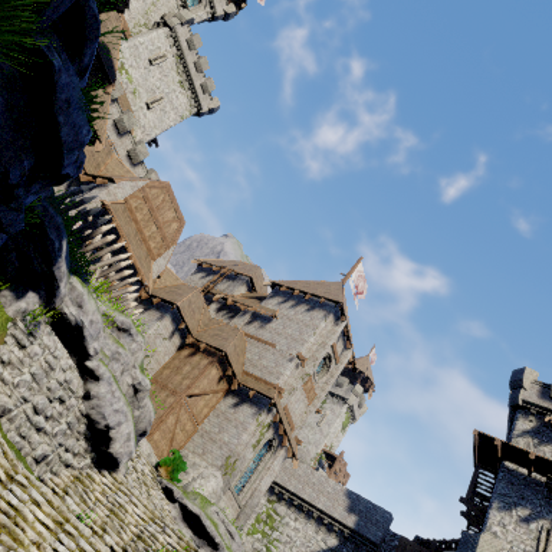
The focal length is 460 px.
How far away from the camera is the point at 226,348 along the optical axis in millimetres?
30141

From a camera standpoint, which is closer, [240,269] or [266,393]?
[266,393]

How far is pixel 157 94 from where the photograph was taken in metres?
47.8

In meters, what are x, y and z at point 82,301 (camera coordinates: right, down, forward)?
(-6.18, 0.71, 14.99)

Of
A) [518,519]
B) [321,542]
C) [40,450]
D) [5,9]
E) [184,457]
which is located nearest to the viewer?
[5,9]

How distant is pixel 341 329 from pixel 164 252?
14806 millimetres

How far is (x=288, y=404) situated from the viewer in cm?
3243

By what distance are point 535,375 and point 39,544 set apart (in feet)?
117

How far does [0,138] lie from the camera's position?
6837mm

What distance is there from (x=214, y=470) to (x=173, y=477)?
2.86 meters

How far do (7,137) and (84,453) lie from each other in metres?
13.6

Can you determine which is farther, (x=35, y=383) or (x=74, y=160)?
(x=35, y=383)

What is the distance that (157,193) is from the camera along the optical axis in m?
26.8

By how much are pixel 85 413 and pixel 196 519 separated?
37.9ft

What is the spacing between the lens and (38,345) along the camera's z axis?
14071mm

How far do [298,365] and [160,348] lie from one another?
9.40m

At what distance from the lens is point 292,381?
3258 centimetres

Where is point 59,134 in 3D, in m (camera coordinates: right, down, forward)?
(-3.55, -2.35, 7.34)

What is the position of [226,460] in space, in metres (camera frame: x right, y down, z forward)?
(-2.86, 10.39, 28.17)

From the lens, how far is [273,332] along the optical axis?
3490 centimetres

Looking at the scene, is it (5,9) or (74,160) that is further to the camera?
(74,160)

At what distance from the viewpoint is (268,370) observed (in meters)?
32.4

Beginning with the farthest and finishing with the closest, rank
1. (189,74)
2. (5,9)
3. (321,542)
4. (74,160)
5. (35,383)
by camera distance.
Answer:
(189,74) > (321,542) > (35,383) > (74,160) > (5,9)
